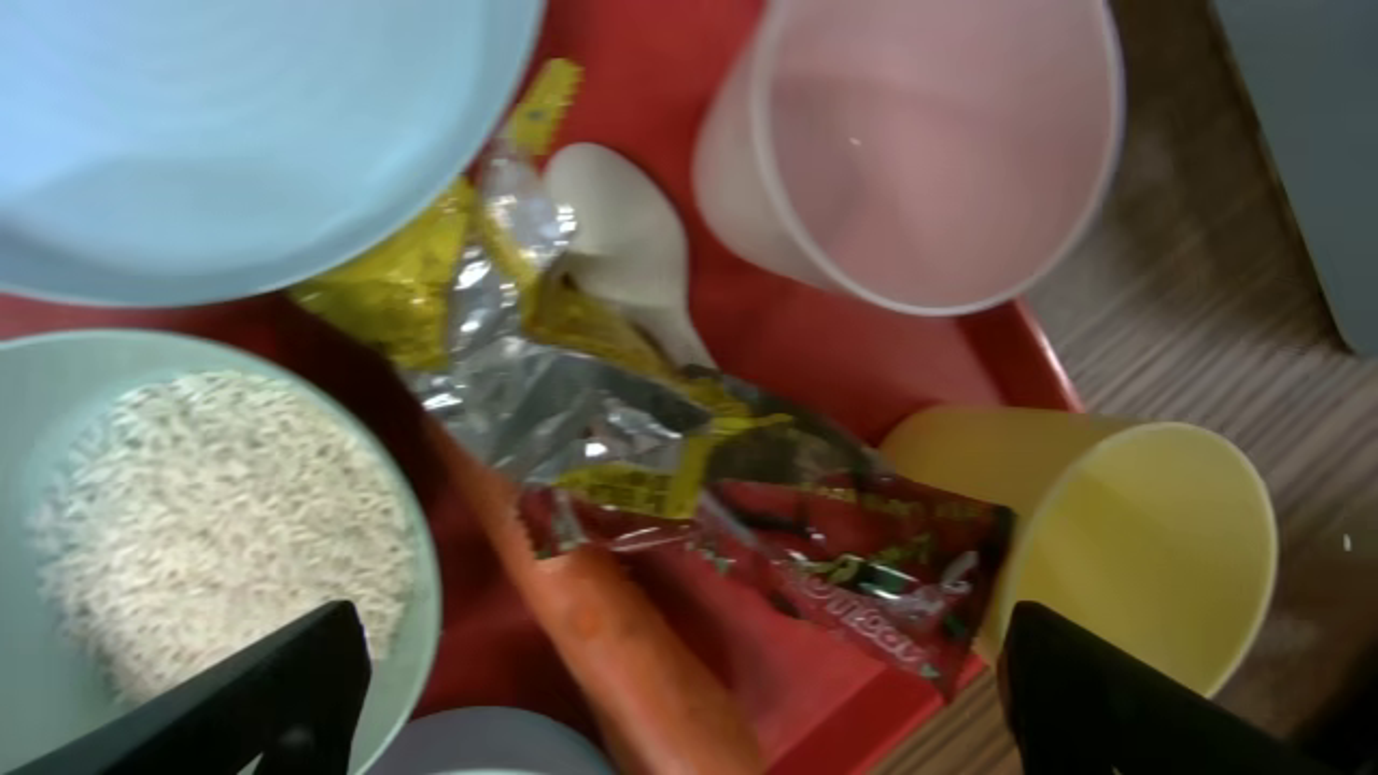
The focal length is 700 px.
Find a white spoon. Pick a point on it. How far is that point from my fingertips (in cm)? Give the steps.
Where the fingertips would meet: at (683, 637), depth ~ 9.5 cm
White spoon: at (629, 261), depth ~ 19.4 cm
Forward = object depth - fingertip depth = 19.4 - 9.5 = 9.9 cm
Right of the fingertips ~ -1.6 cm
Down from the fingertips ~ -6.9 cm
Distance = sqrt(forward**2 + right**2 + down**2) = sqrt(9.9**2 + (-1.6)**2 + (-6.9)**2) = 12.2 cm
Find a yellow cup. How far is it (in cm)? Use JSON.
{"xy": [1135, 496], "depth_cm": 18.3}
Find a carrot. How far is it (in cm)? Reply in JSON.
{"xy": [677, 730], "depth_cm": 18.8}
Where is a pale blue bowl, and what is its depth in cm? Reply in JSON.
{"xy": [65, 369], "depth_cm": 14.6}
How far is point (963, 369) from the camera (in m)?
0.23
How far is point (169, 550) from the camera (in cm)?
17.4
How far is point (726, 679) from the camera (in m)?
0.23
